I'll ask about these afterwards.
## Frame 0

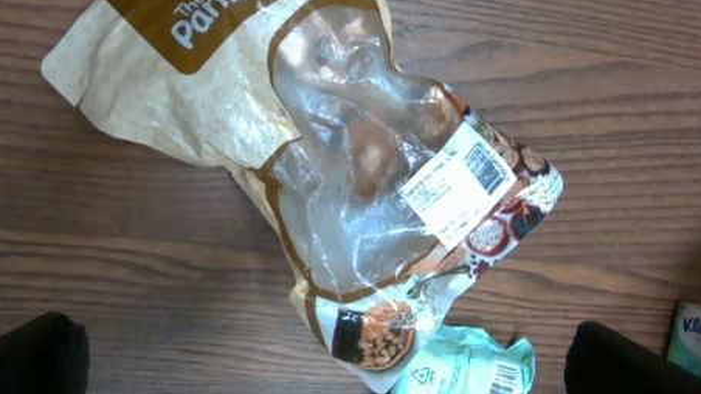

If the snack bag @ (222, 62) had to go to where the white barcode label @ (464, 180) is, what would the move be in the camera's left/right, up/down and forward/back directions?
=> 105 mm right, then 47 mm down, then 33 mm forward.
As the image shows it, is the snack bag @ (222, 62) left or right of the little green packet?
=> Left.
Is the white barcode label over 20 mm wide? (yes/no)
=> Yes.
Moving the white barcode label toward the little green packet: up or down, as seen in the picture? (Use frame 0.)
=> Down.
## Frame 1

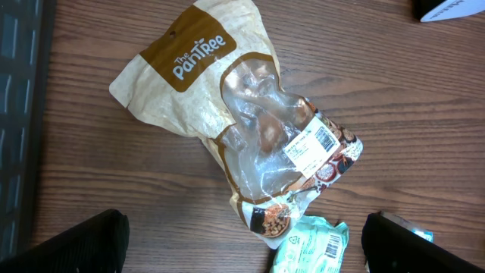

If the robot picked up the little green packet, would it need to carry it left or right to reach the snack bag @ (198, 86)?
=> Left.
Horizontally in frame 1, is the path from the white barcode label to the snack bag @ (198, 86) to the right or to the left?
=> Left.
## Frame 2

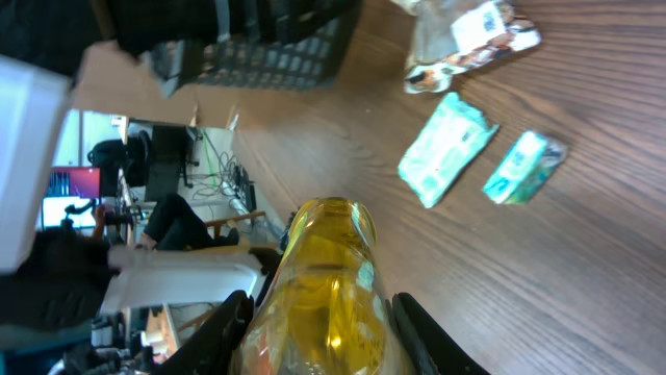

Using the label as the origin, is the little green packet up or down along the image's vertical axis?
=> Down.
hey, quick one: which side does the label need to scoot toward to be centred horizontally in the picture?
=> Left.
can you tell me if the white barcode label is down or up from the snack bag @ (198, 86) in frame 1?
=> Down.
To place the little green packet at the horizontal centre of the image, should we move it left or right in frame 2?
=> Left.
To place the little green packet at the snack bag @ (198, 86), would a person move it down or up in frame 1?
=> Up.
